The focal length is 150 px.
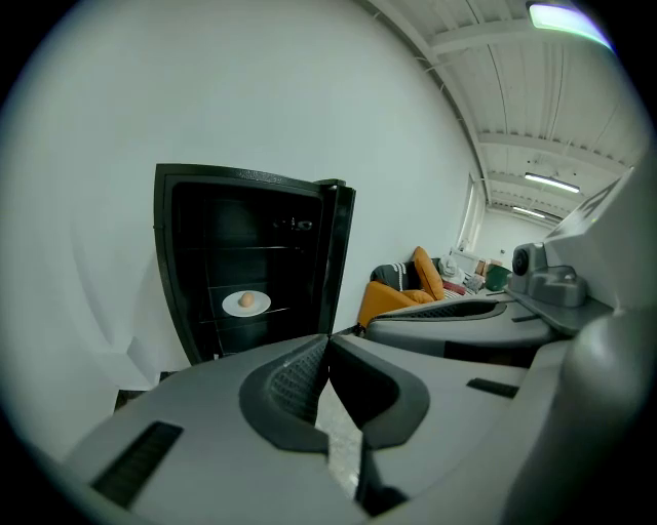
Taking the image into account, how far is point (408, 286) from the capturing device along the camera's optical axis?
1303 millimetres

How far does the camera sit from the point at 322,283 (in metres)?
0.407

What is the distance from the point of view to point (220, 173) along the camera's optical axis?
0.230 meters

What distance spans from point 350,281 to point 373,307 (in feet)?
1.018

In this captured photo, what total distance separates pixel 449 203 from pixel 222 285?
8.137ft

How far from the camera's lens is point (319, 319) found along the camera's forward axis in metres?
0.441

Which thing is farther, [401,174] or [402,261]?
[402,261]

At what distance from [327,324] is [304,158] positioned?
692 millimetres

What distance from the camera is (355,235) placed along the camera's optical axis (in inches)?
37.00

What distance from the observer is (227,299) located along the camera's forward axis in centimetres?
46.2

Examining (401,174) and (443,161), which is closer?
(401,174)

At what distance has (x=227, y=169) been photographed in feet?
0.767

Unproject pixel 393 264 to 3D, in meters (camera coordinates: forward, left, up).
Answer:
(1.297, -0.566, -0.016)

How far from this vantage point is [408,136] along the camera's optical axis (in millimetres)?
914

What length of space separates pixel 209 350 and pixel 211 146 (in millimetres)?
726

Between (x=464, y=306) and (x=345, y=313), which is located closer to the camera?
(x=464, y=306)

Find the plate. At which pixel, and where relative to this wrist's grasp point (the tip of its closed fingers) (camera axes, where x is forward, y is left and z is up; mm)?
(247, 304), offset (346, 268, -81)

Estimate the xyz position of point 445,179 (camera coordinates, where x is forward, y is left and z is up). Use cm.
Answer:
(144.0, -135.8, 96.7)
